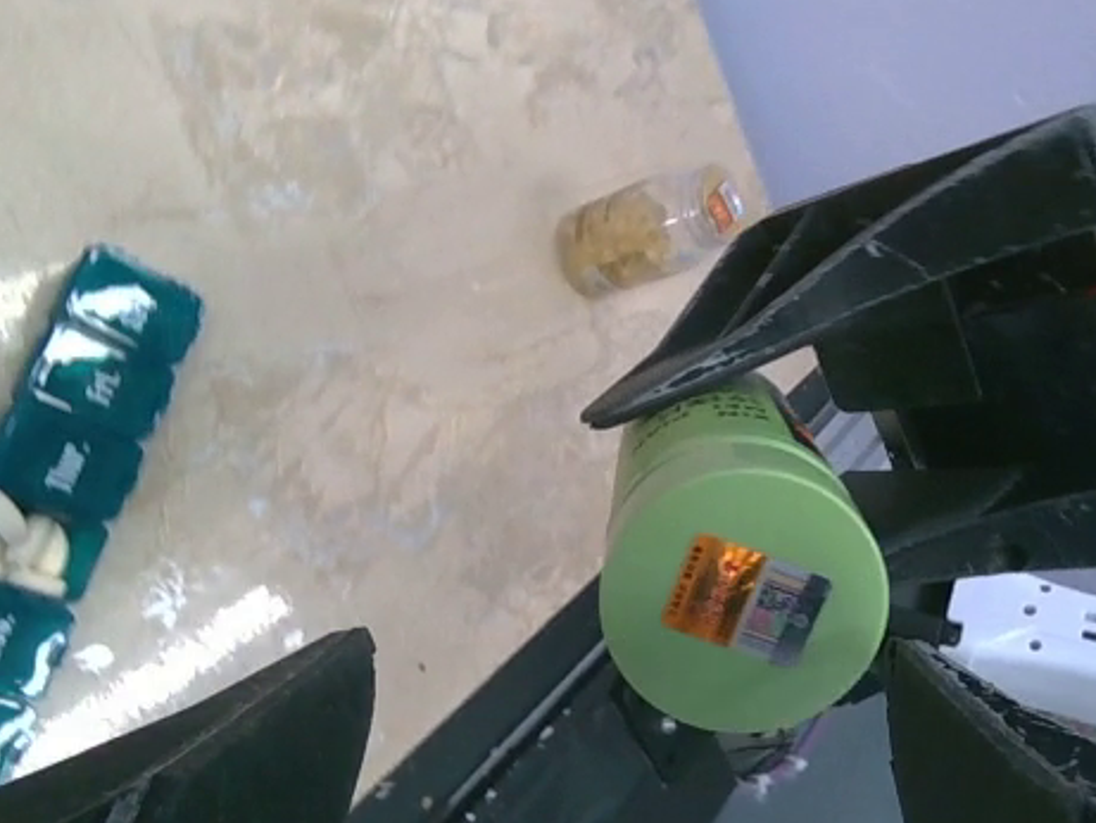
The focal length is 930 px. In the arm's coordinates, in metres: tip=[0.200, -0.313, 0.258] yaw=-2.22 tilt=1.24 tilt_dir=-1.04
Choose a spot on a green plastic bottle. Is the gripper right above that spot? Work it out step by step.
Green plastic bottle: at (742, 591)
Going straight down, the gripper lands at: (84, 677)
Error right in the picture ~ 0.019 m
Error up in the picture ~ 0.010 m
Picture right, in the arm's axes = (cos(yaw), sin(yaw)) = (cos(-2.22), sin(-2.22)) = (-0.605, -0.797)
Picture up, in the arm's axes = (-sin(yaw), cos(yaw)) = (0.797, -0.605)
Move = error right * picture right + error up * picture up = 0.019 * (-0.605, -0.797) + 0.010 * (0.797, -0.605) = (-0.004, -0.021) m
Goal = tip + move = (0.200, -0.313) + (-0.004, -0.021) = (0.196, -0.334) m
Distance to move = sqrt((-0.004)**2 + (-0.021)**2) = 0.021 m
Lined up (within 0.02 m)? 0.021 >= 0.02, so no
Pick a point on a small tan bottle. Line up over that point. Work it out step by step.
Small tan bottle: at (657, 227)
Going straight down, the gripper lands at: (84, 677)
Error right in the picture ~ 0.205 m
Error up in the picture ~ 0.223 m
Picture right, in the arm's axes = (cos(yaw), sin(yaw)) = (cos(-2.22), sin(-2.22)) = (-0.605, -0.797)
Picture up, in the arm's axes = (-sin(yaw), cos(yaw)) = (0.797, -0.605)
Move = error right * picture right + error up * picture up = 0.205 * (-0.605, -0.797) + 0.223 * (0.797, -0.605) = (0.054, -0.298) m
Goal = tip + move = (0.200, -0.313) + (0.054, -0.298) = (0.254, -0.611) m
Distance to move = sqrt(0.054**2 + (-0.298)**2) = 0.303 m
Already lined up (within 0.02 m)? 0.303 >= 0.02, so no
